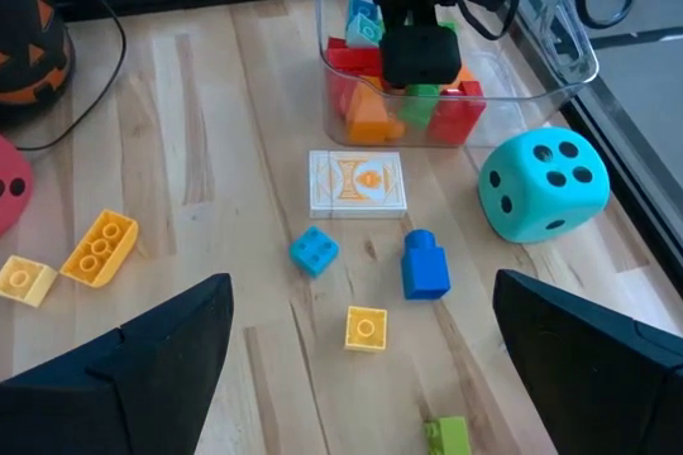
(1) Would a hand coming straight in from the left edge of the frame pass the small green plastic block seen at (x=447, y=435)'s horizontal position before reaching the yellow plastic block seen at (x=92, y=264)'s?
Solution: No
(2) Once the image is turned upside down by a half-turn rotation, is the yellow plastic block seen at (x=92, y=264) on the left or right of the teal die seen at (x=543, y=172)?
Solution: Right
